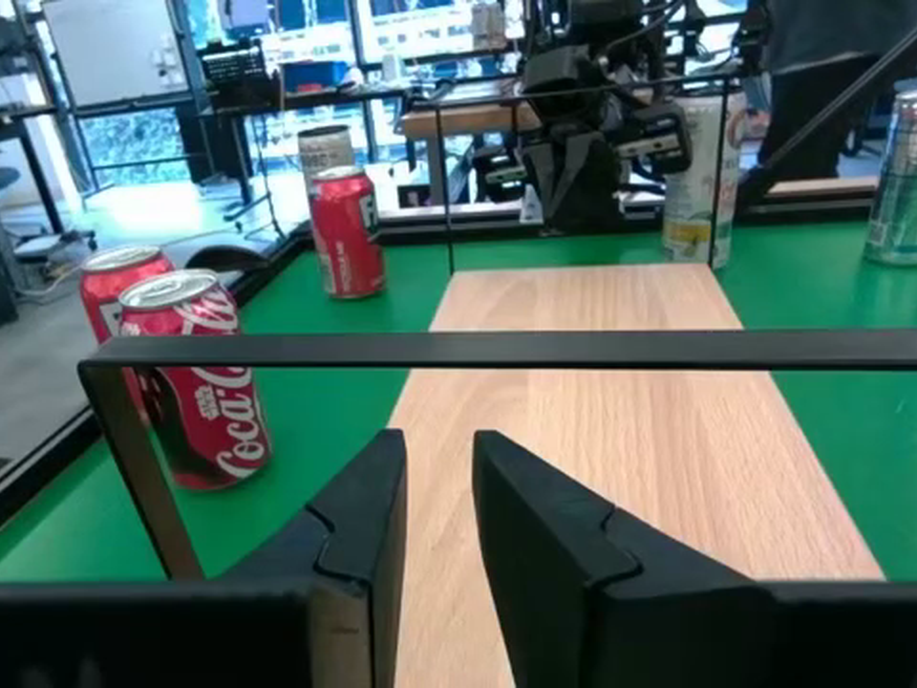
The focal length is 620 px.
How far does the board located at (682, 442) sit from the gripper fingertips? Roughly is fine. 213 mm
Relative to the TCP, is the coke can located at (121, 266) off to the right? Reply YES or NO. NO
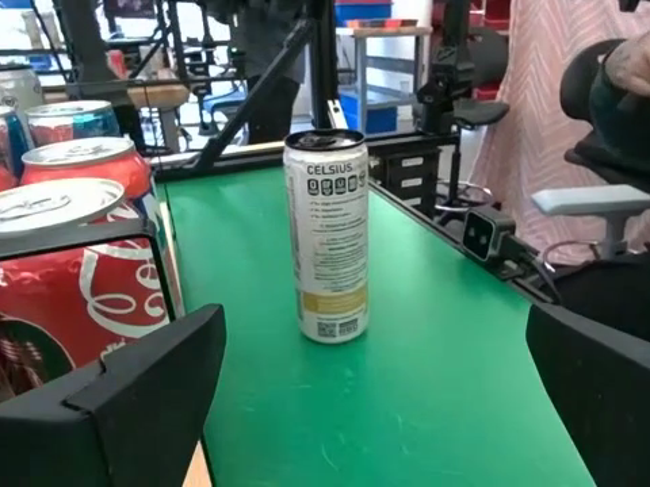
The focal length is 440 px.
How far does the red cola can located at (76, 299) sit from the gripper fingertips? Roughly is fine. 79 mm
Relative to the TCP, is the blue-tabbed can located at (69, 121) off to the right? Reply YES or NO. NO
